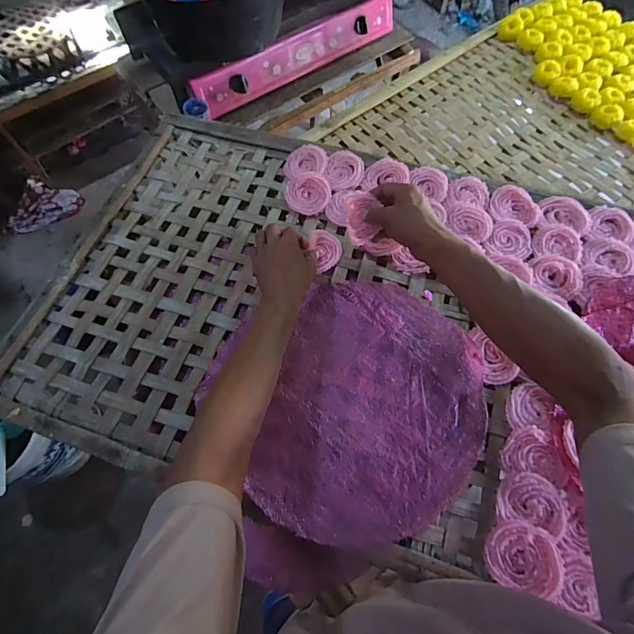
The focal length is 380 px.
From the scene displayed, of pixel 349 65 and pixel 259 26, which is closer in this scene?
pixel 259 26

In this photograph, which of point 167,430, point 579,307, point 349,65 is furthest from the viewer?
point 349,65

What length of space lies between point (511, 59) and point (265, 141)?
551 mm

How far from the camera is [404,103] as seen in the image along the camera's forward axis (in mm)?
745

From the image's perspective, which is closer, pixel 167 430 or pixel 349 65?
pixel 167 430

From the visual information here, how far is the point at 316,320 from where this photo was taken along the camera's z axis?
537 millimetres

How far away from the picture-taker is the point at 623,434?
291 mm

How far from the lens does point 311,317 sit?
21.20 inches

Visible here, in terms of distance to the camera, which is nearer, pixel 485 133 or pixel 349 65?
pixel 485 133

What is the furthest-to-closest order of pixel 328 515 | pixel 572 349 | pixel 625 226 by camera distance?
pixel 625 226 → pixel 328 515 → pixel 572 349

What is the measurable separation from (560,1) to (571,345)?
0.91 meters

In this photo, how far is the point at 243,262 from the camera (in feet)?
1.93

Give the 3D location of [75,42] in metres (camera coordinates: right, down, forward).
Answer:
(-0.902, -1.027, 1.411)

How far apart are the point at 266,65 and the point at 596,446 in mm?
1115

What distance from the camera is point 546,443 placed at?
43.9 centimetres

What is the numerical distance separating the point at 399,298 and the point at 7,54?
1.68 m

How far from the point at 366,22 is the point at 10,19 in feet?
4.17

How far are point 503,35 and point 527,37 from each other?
0.05 meters

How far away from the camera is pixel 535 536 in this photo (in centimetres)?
39.9

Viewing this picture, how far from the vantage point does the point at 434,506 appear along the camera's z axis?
42.4cm

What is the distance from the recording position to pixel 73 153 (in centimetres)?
180.6

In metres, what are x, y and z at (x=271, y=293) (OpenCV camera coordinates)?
(-0.057, -0.030, 0.481)

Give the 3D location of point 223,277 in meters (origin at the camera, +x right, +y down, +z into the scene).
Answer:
(-0.143, -0.061, 0.577)
